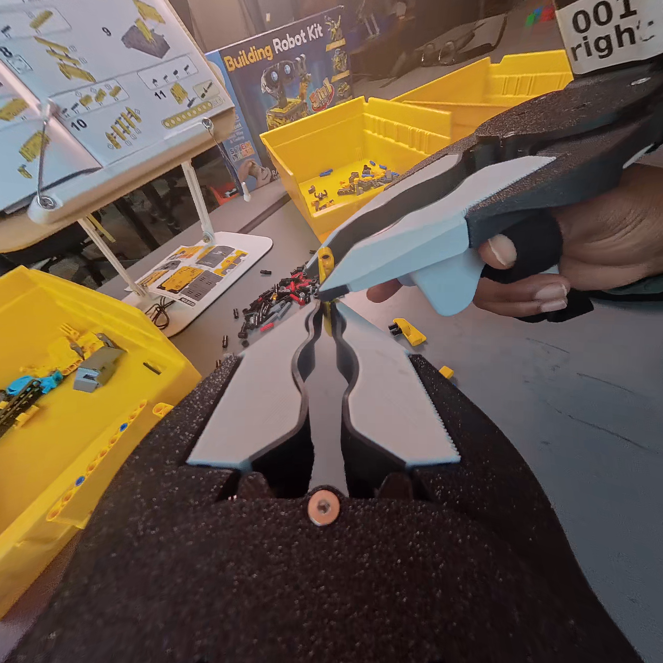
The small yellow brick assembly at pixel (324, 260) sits 5.2 in from the camera.
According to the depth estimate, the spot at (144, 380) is 11.8 in from the camera.
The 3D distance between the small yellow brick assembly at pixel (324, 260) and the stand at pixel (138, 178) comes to 11.8 in.
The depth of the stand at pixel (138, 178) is 11.9 in.
